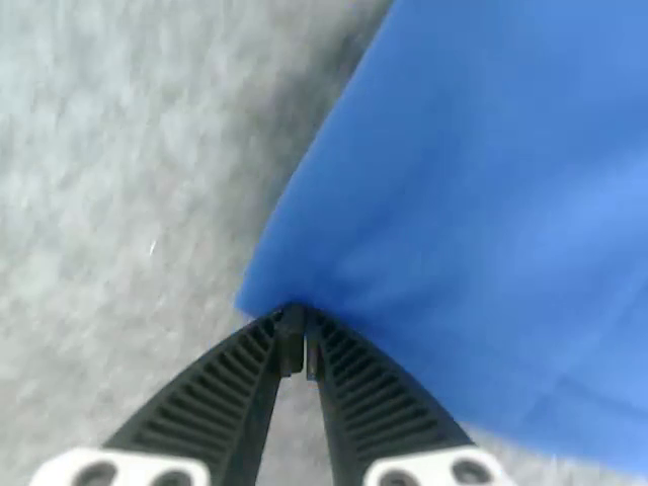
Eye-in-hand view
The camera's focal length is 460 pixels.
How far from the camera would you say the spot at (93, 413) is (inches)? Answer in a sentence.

The depth of the spot at (93, 413) is 6.1 inches.

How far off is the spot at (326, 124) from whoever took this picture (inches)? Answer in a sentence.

The distance between the lens and the spot at (326, 124) is 4.9 inches.

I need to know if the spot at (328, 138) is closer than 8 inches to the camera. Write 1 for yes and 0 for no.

1

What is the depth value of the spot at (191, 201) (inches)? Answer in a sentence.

Seen from the camera, the spot at (191, 201) lies at a depth of 5.4 inches.

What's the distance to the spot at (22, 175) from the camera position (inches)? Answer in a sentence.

The distance between the camera and the spot at (22, 175) comes out to 5.4 inches.

